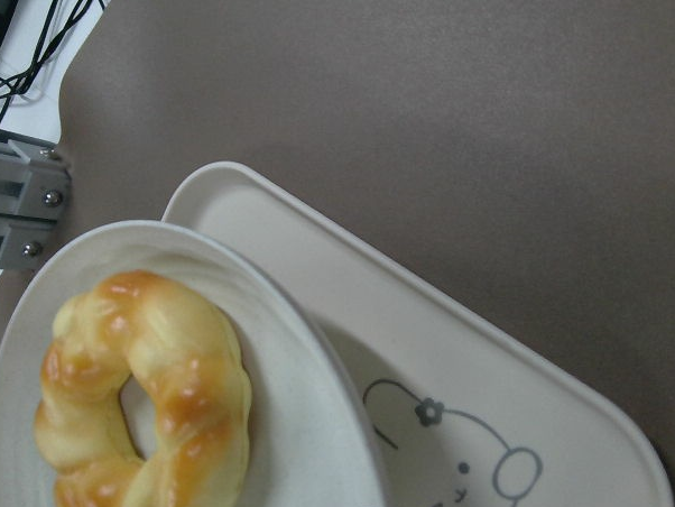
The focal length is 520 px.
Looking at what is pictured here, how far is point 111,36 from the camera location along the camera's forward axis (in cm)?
29.7

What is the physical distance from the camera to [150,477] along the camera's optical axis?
0.18 meters

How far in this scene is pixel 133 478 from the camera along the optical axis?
0.19 metres

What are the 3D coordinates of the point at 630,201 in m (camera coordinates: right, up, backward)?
(0.089, 0.016, -0.155)

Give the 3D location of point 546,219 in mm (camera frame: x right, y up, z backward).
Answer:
(68, 11, -168)

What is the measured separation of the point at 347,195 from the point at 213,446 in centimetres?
10.4

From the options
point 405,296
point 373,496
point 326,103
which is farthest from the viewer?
point 326,103

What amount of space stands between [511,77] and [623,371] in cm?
10.1

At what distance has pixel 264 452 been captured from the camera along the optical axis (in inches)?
7.42

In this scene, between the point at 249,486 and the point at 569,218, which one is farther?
the point at 249,486

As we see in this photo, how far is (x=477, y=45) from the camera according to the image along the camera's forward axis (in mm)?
184

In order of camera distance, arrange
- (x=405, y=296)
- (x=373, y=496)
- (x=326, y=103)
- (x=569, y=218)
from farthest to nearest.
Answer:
1. (x=326, y=103)
2. (x=405, y=296)
3. (x=569, y=218)
4. (x=373, y=496)

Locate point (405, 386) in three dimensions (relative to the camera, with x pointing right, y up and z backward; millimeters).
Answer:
(25, -48, -188)

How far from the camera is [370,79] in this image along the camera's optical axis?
0.21 metres

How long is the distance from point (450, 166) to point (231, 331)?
0.10m

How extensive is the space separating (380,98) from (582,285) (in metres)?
0.10

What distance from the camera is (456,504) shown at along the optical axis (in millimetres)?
176

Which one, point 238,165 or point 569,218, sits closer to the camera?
point 569,218

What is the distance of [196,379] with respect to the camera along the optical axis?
17.4 cm

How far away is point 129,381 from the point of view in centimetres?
21.9

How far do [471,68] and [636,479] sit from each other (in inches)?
5.58

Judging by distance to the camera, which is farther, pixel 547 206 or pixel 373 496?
pixel 547 206

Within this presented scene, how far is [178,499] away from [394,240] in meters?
0.12
